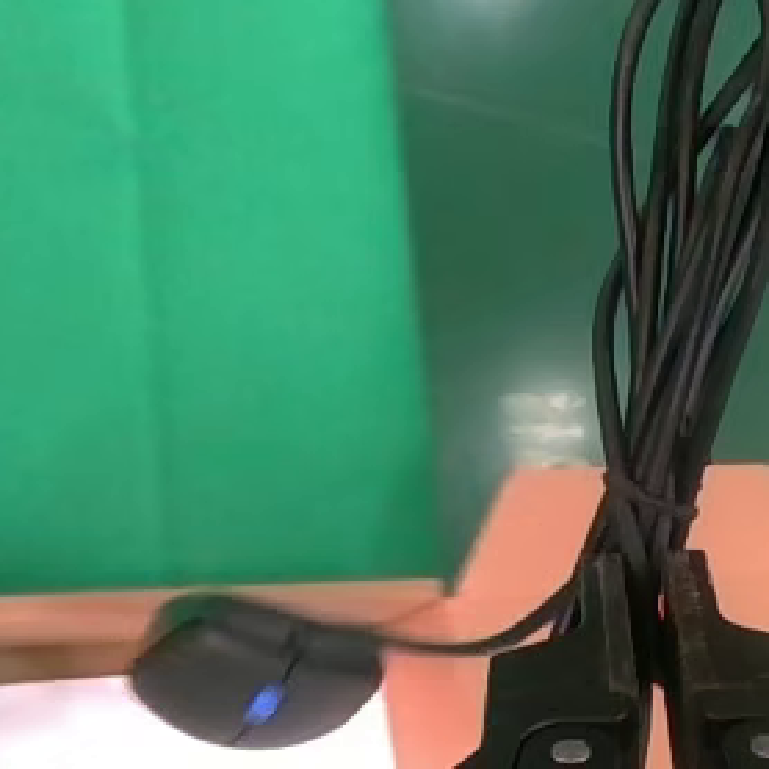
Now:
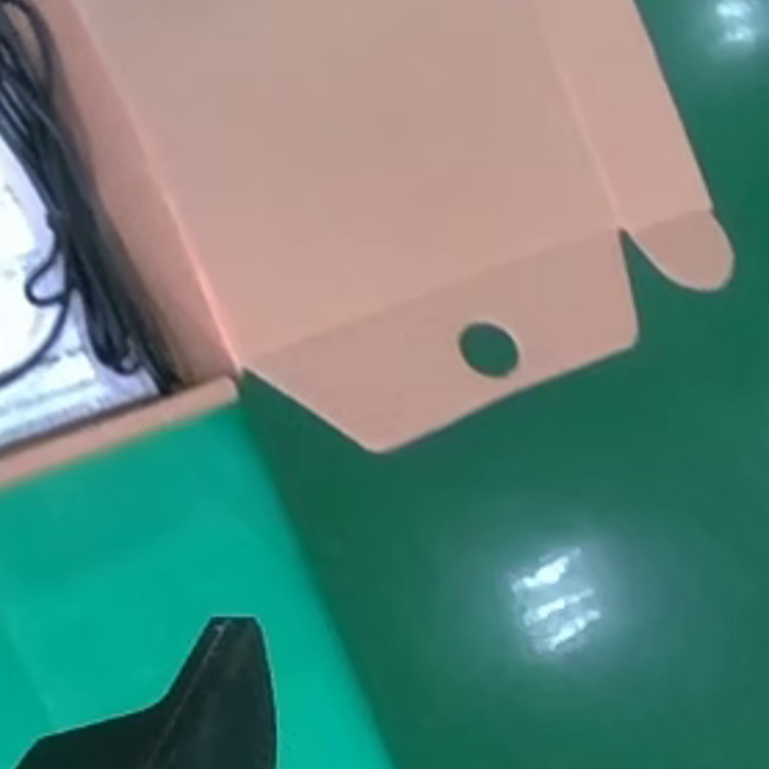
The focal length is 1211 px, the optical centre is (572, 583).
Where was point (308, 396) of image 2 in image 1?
out of view
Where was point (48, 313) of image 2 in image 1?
out of view
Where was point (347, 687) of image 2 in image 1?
out of view
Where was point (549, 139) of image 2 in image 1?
out of view
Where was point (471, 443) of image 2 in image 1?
out of view
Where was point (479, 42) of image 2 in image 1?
out of view
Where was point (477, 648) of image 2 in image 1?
out of view
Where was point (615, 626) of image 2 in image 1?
out of view
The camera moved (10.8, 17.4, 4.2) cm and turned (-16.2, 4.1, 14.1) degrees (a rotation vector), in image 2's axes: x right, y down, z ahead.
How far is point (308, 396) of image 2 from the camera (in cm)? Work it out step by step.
Same point in image 1: out of view, so can't triangulate
Depth by eye ≈ 39.9 cm
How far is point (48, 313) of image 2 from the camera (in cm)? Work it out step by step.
Same point in image 1: out of view, so can't triangulate
Depth by eye ≈ 40.4 cm
